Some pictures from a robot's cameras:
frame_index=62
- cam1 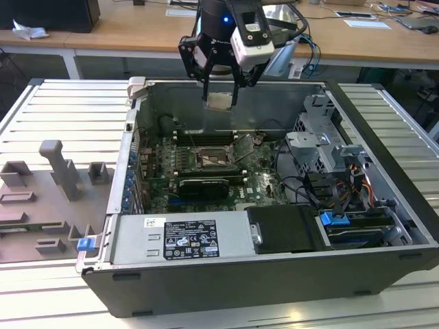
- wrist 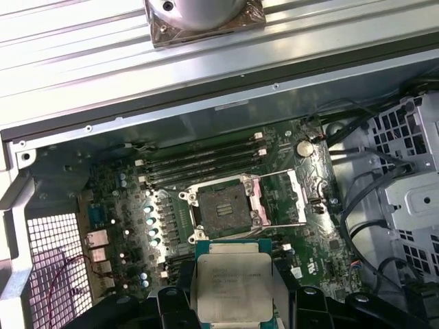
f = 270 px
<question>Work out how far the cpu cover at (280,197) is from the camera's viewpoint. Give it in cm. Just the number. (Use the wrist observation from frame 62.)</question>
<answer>33.6</answer>
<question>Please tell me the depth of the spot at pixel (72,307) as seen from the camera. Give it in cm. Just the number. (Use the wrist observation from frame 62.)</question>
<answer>26.0</answer>
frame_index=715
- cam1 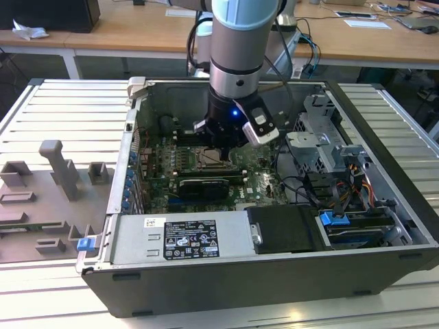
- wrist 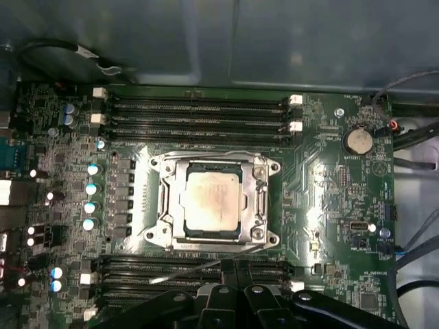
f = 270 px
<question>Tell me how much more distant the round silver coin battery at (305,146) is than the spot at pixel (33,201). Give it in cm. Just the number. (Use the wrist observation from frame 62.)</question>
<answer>11.3</answer>
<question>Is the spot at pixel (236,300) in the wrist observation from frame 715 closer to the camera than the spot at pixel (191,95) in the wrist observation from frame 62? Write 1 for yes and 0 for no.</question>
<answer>1</answer>
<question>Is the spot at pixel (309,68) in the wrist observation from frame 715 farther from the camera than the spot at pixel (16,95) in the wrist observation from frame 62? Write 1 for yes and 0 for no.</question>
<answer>0</answer>
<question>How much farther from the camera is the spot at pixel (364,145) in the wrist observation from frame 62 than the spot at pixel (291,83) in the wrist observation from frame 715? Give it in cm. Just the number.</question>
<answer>14.3</answer>
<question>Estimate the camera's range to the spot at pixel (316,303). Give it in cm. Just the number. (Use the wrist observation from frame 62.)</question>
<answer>10.5</answer>
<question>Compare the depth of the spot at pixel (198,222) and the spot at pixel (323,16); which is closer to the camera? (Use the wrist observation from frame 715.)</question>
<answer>spot at pixel (323,16)</answer>
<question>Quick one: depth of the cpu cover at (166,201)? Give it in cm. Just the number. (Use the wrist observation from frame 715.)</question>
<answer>20.6</answer>
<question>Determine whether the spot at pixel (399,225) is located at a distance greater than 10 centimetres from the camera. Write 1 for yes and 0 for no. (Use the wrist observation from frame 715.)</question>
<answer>1</answer>
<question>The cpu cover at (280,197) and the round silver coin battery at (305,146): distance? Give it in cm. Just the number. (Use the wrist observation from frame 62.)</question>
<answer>6.9</answer>
